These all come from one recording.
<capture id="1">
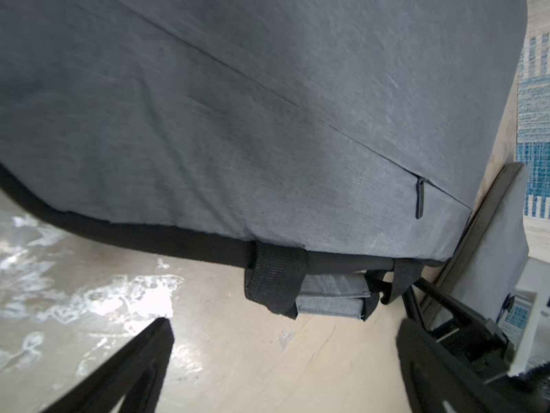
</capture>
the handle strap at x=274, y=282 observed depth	12.9 cm
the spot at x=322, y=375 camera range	22.2 cm
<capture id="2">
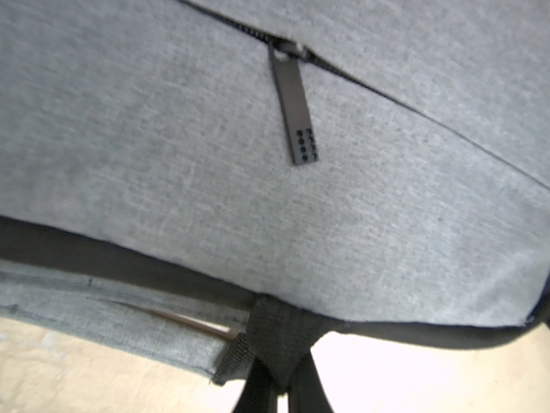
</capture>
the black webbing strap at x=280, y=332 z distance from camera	8.3 cm
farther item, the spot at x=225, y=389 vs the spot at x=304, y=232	the spot at x=225, y=389
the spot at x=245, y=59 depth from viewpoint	8.6 cm
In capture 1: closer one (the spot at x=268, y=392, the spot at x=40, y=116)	the spot at x=40, y=116
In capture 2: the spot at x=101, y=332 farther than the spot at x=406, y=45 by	2.1 cm
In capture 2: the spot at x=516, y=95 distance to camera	9.8 cm
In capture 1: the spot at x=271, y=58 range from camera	10.2 cm
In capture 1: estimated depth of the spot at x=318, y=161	12.7 cm
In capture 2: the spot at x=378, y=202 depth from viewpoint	9.1 cm
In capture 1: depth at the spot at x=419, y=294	26.4 cm
